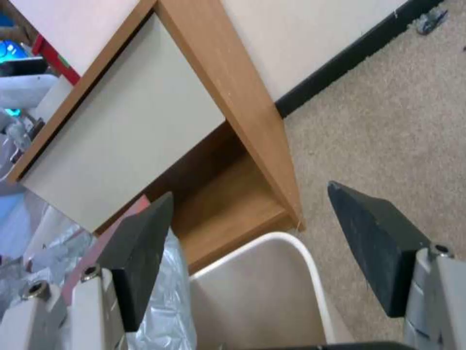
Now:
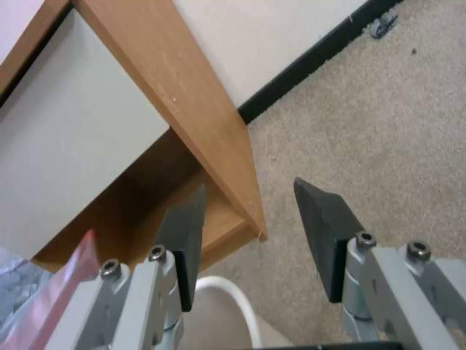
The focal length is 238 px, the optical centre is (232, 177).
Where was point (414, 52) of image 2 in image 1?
[464, 49]
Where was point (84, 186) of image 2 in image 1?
[145, 170]
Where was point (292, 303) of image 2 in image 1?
[331, 291]
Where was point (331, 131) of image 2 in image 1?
[371, 128]
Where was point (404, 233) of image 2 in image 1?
[450, 231]
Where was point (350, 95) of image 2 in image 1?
[393, 92]
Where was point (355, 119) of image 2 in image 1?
[397, 117]
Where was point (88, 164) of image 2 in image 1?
[151, 150]
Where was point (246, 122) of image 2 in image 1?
[282, 116]
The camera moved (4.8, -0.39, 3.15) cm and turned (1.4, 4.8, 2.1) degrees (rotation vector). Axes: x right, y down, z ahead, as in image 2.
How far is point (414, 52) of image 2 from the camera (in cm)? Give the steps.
Same point in image 1: (464, 49)
Lens distortion: small, but non-square pixels can throw off triangulation
Estimated depth ≈ 52.3 cm
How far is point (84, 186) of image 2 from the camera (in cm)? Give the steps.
Same point in image 1: (145, 170)
Lens distortion: small
With the camera's turn undone = (145, 170) rotated by (-1.4, -4.8, -2.1) degrees = (122, 179)
Shift in x = 122 − 84 = 38 px
Pixels from centre = 122 − 232 = -110 px
Depth = (focal length × move right − pixels from centre × move ahead) / shift = (238 × 4.8 − (-110) × 3.15) / 38 = (1142.4 − (-346.5)) / 38 = 1488.9 / 38 = 39.2 cm
